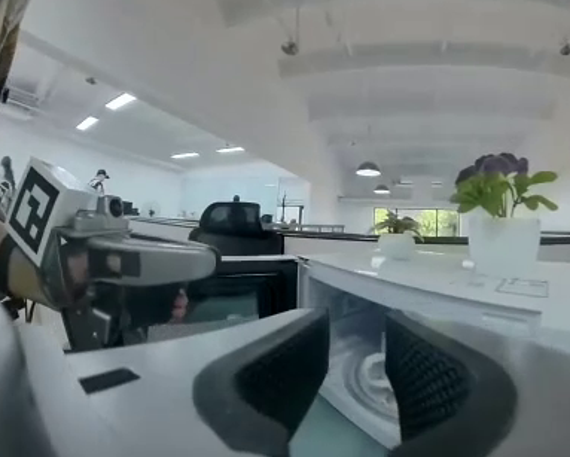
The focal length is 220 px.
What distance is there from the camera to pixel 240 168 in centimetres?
595.3

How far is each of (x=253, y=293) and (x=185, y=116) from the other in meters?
3.157

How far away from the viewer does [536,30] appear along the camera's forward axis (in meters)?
0.931

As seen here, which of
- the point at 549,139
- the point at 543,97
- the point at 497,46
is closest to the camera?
the point at 497,46

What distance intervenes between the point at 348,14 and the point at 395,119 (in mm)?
2563

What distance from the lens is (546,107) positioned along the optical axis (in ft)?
6.262

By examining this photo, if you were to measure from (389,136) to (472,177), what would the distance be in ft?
17.125

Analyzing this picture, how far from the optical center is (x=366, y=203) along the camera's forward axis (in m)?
5.736

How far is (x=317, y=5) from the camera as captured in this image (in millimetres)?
1955

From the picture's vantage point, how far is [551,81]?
140.0 cm

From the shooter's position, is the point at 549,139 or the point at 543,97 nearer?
the point at 543,97

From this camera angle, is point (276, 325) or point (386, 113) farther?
point (386, 113)

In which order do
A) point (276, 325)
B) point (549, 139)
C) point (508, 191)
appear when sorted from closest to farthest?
point (276, 325) < point (508, 191) < point (549, 139)

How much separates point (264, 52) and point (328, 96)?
1.475 metres

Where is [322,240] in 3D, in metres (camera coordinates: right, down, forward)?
(0.172, 0.058, 1.061)

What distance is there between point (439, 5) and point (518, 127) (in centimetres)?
347.8

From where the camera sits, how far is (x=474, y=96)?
8.433 feet

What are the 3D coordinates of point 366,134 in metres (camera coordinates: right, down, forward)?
(1.820, -2.206, 4.691)

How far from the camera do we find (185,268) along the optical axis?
0.612 ft

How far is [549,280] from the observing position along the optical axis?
0.126 m

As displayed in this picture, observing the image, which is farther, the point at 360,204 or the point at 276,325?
the point at 360,204

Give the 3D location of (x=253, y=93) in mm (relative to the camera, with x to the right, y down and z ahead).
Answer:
(-632, -2198, 3458)

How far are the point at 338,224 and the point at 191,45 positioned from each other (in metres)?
5.006
